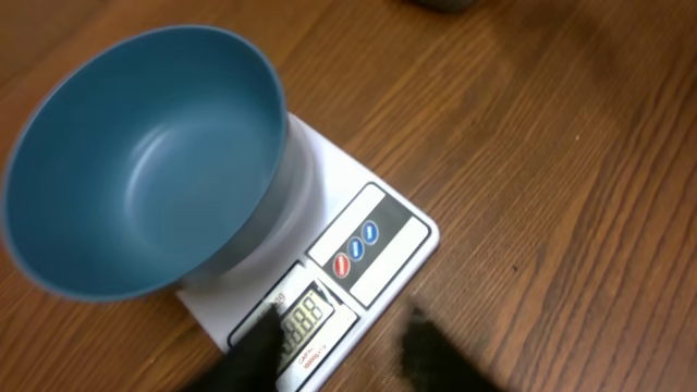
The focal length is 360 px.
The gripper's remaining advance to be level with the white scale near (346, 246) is 12.6 centimeters.
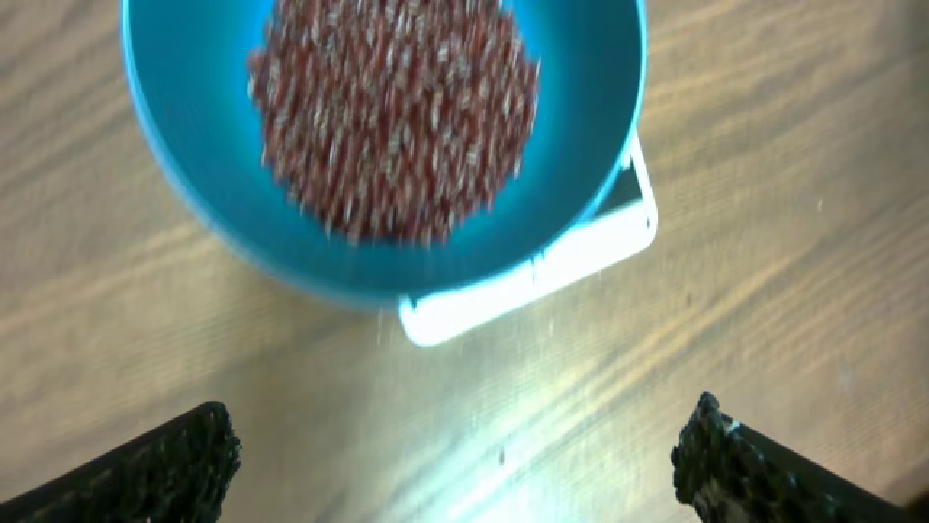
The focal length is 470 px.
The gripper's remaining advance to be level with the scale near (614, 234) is 17.0 centimeters.
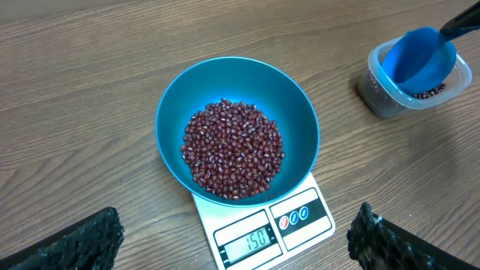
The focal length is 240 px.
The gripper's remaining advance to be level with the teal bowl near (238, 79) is 23.0 centimeters.
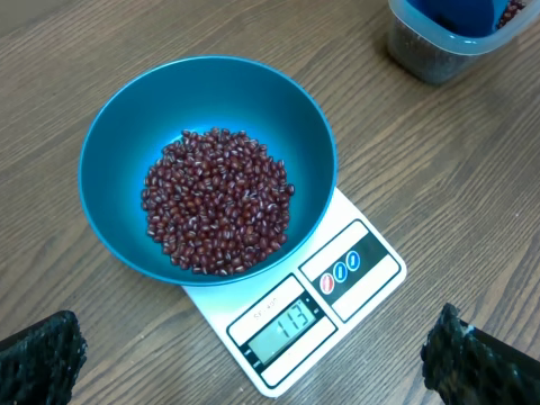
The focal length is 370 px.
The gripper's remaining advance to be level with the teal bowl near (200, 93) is 22.7 centimeters.
